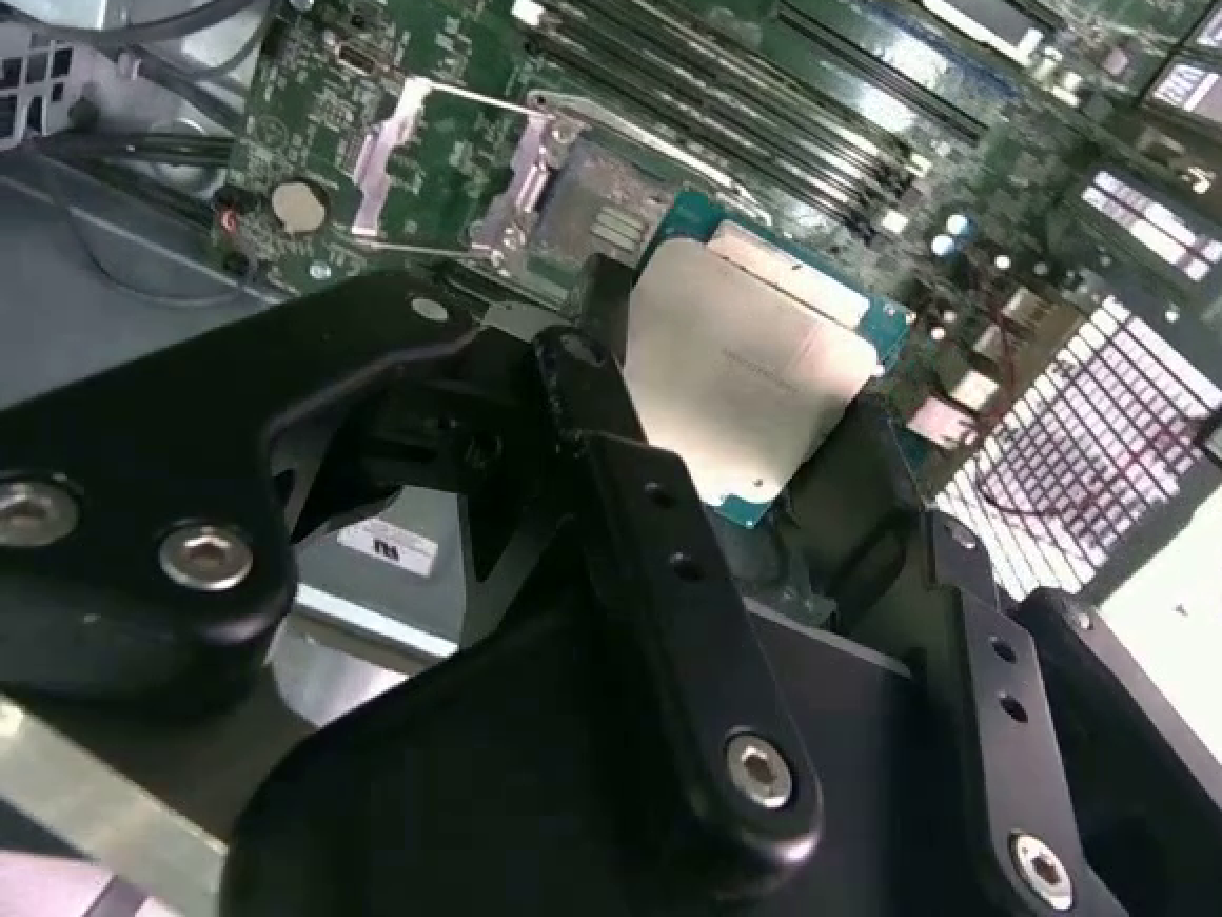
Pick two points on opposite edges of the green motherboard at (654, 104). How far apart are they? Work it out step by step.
Actual span ≈ 32.5 cm
Edges: (249, 104), (1134, 104)
Apparent span = 1134 − 249 = 885 px
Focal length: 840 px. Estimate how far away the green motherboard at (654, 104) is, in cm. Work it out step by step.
Depth = focal length × actual span / apparent span = 840 × 32.5 / 885 = 30.8 cm
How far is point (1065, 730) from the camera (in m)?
0.104
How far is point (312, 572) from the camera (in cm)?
23.4
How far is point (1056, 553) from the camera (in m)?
0.264
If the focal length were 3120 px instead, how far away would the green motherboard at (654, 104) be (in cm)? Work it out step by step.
Depth = focal length × actual span / apparent span = 3120 × 32.5 / 885 = 114.6 cm
